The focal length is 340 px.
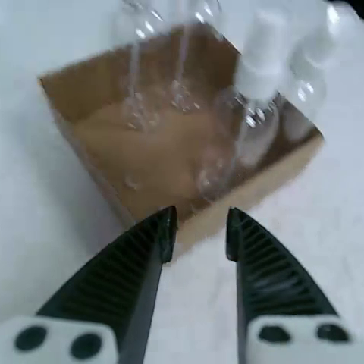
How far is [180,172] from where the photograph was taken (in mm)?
299

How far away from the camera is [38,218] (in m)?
0.270

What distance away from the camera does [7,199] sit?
276mm

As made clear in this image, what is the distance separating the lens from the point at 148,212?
276 millimetres

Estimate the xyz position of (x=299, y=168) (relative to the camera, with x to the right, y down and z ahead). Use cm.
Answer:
(10.0, -1.1, 28.9)

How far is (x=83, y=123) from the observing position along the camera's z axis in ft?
1.043

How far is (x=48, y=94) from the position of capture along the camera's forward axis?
0.886ft

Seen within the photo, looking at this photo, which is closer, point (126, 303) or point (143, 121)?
point (126, 303)

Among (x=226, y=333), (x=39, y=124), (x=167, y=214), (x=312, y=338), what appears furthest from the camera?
(x=39, y=124)

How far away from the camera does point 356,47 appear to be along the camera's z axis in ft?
1.392

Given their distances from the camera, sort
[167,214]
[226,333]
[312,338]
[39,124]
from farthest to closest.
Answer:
1. [39,124]
2. [226,333]
3. [167,214]
4. [312,338]

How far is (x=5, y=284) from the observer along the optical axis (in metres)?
0.242

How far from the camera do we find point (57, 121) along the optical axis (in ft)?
0.956

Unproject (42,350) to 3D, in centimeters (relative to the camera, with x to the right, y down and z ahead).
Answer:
(-2.9, 3.5, 7.3)

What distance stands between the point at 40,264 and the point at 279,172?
0.613 feet

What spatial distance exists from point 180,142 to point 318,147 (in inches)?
4.69

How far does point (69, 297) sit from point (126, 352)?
2.1cm

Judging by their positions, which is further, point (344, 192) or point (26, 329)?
point (344, 192)

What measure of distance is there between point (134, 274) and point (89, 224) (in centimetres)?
17.7

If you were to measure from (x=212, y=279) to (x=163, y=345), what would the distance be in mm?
55

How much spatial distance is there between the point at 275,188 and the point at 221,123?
0.087 metres

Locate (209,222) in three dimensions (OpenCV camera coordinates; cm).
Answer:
(1.9, 2.8, 24.1)

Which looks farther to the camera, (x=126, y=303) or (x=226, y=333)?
(x=226, y=333)
